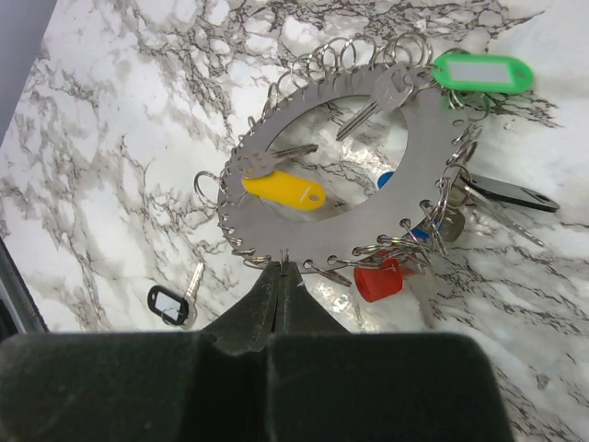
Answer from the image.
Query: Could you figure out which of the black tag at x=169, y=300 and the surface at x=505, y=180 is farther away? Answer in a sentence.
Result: The farther one is the black tag at x=169, y=300.
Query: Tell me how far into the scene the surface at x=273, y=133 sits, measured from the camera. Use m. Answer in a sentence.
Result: It's roughly 0.230 m from the lens.
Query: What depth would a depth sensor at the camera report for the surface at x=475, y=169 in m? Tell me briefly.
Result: Estimated at 0.184 m.
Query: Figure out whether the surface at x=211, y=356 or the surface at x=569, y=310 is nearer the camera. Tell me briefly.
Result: Should be the surface at x=211, y=356.
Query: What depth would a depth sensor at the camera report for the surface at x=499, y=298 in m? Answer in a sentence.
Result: That's 0.173 m.
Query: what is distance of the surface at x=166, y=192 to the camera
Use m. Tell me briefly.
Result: Maybe 0.305 m.
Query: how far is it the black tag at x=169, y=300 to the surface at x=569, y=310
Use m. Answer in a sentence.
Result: That's roughly 0.257 m.
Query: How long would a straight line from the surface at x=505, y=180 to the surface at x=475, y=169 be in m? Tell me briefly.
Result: Around 0.015 m, point to point.
